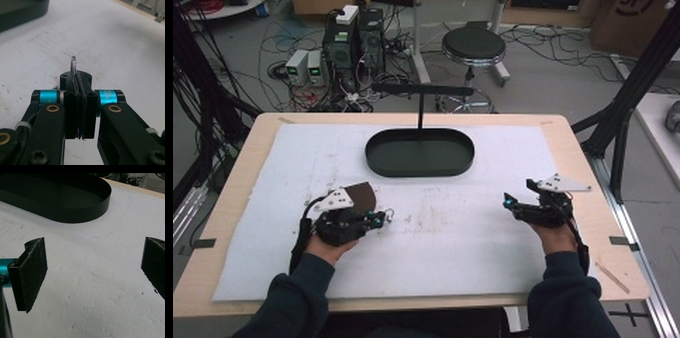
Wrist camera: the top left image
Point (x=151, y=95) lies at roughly 234mm from the camera.
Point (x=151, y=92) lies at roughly 240mm from the camera.
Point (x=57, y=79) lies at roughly 195mm from the camera.
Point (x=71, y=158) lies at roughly 136mm from the camera.
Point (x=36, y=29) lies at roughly 258mm from the camera.
